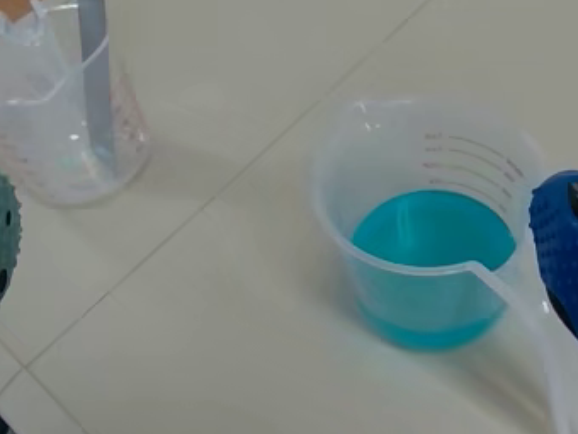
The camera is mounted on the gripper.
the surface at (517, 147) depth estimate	0.273 meters
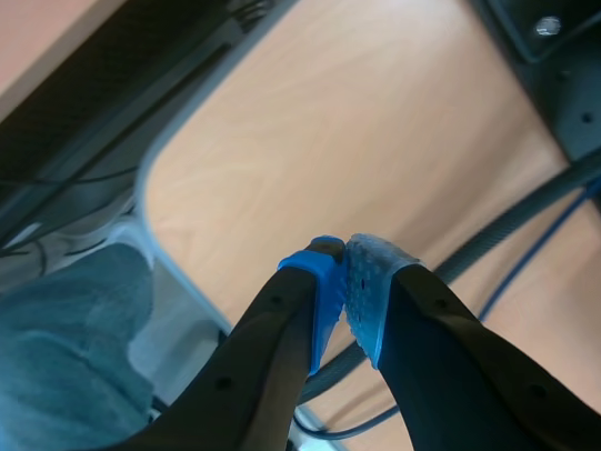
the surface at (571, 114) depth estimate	0.257 meters
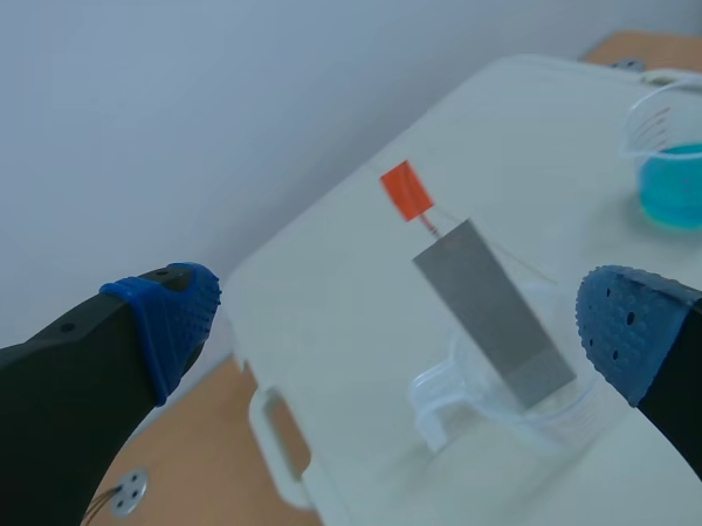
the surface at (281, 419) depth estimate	0.434 meters
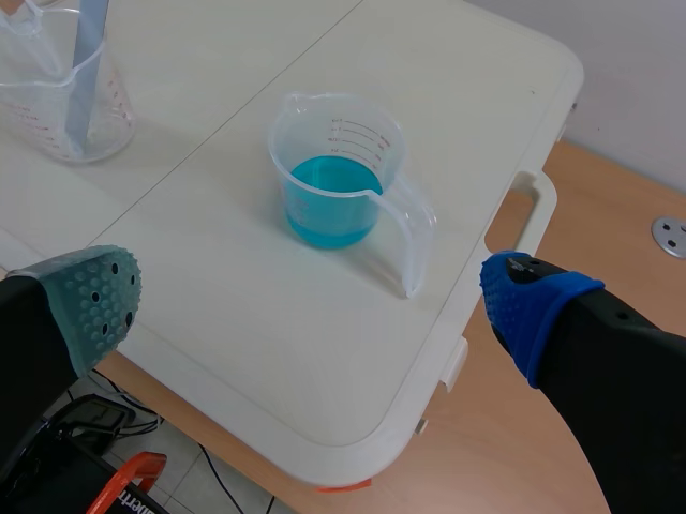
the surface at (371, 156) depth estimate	0.327 meters
